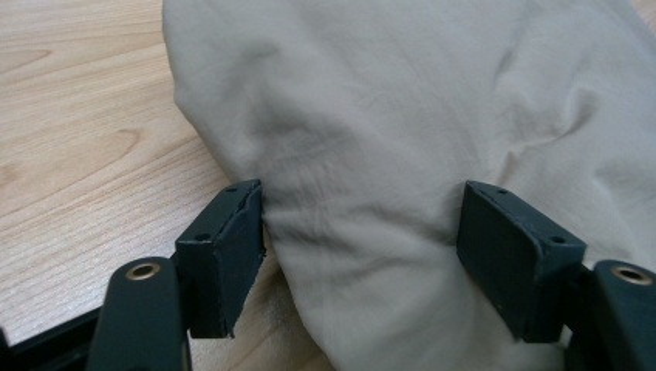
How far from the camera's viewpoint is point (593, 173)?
4.21 inches

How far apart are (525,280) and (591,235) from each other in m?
0.045

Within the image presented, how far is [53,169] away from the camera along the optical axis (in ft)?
0.406

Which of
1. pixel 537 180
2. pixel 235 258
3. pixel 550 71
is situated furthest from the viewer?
pixel 550 71

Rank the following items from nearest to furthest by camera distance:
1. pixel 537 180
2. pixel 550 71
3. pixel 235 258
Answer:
1. pixel 235 258
2. pixel 537 180
3. pixel 550 71

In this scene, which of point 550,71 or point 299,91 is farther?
point 550,71

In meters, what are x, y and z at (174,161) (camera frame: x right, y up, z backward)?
(-0.062, 0.010, -0.134)

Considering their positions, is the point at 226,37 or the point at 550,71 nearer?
the point at 226,37

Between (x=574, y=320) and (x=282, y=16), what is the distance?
0.102m

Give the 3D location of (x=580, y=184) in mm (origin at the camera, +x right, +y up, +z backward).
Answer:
(78, 0, -103)

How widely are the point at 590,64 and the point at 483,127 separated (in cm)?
8.1

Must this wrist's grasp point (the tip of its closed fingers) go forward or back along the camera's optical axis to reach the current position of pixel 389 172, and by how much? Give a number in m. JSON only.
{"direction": "back", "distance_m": 0.023}

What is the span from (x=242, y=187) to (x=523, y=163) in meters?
0.088

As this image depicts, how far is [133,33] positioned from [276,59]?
122mm

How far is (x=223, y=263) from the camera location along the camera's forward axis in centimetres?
6.9

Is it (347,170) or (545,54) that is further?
(545,54)

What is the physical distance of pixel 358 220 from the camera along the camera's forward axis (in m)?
0.088

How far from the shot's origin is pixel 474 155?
10.0 centimetres

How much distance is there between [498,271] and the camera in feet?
0.257

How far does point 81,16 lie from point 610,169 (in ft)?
0.794

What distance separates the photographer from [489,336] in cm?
8.2

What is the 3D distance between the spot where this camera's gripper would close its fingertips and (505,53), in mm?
81

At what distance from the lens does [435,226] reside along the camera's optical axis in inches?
3.64

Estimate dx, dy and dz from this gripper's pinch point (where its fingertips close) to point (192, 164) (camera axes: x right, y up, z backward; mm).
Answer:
(-64, 16, -21)

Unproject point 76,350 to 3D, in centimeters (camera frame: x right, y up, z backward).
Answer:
(-4.6, -3.0, -6.1)

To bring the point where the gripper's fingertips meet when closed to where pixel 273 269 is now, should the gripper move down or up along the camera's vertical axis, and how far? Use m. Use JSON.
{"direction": "down", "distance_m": 0.020}

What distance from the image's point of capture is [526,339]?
0.230 feet
